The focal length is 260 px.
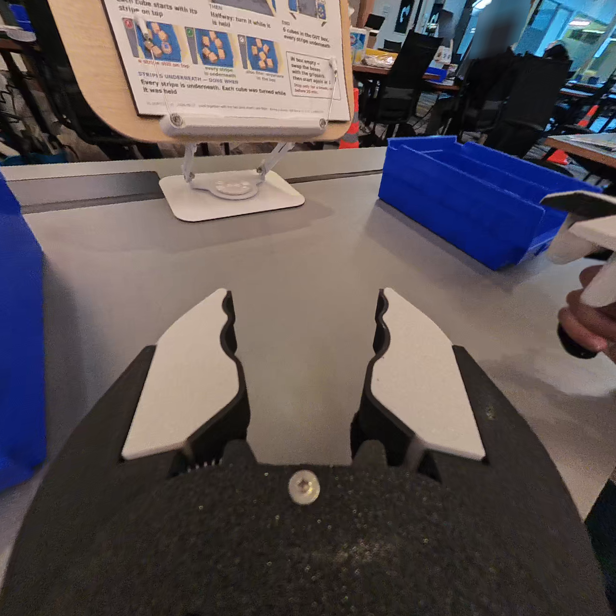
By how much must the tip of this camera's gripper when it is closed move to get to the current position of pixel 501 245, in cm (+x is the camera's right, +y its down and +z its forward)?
(27.7, -8.0, 22.4)

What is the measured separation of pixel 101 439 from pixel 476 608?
7.7 cm

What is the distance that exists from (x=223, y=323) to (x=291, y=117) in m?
0.360

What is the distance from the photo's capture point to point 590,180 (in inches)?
110.80

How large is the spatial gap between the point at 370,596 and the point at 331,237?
0.401 meters

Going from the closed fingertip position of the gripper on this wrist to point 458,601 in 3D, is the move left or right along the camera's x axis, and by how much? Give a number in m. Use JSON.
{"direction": "right", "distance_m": 0.023}

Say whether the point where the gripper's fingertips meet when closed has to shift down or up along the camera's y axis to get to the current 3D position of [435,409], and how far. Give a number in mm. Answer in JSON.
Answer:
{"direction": "down", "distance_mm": 36}

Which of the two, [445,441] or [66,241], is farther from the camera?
[66,241]

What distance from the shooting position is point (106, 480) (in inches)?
2.11

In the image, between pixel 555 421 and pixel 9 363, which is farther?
pixel 555 421

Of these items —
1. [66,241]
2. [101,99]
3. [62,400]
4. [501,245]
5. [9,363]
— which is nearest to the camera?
[9,363]

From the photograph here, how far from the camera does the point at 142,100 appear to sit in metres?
0.270

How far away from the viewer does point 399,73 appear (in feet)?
7.732

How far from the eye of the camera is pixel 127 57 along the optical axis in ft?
0.846

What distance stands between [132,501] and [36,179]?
59.5cm

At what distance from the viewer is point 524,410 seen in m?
0.239

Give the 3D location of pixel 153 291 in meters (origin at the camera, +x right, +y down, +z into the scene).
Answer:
(-0.170, -0.019, 0.284)

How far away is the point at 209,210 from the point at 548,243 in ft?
1.685

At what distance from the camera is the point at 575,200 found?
20.0cm

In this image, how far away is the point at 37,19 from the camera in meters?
1.030

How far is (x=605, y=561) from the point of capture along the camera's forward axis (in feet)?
0.677

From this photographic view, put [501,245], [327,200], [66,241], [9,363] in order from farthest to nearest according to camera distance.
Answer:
[327,200], [501,245], [66,241], [9,363]

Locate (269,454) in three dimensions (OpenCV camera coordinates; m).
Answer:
(-0.028, 0.107, 0.189)

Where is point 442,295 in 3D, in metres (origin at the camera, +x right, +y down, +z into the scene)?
(0.178, -0.016, 0.341)

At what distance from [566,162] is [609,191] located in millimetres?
3537

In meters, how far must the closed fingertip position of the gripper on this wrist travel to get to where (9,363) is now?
0.187

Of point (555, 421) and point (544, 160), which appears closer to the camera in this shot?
point (555, 421)
